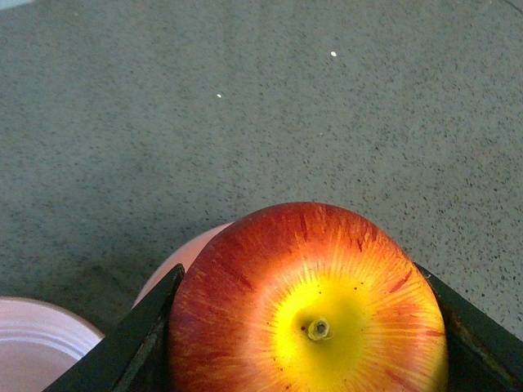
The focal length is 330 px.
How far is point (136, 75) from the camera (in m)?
0.304
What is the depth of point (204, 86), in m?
0.301
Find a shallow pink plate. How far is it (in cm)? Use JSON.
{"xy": [44, 338], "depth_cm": 18.3}
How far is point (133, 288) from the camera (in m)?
0.214
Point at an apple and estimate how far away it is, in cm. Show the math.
Location: (302, 300)
Endpoints: (175, 296), (434, 296)
Size in pixels = 434 - 175 = 259 px
Real size: about 6.1 cm
Distance from the camera = focal length * real size / size in pixels = 330 * 6.1 / 259 = 7.8 cm
